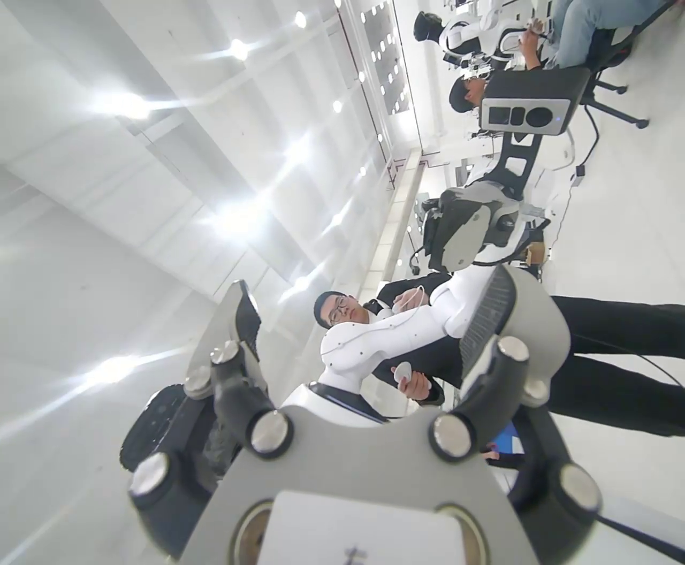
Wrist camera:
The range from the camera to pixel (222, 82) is 3.683 meters.
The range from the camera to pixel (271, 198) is 4.276 meters.
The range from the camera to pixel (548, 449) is 0.064 meters.
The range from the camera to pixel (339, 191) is 5.425 meters.
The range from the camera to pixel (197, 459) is 0.065 meters.
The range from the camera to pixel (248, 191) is 4.060 meters.
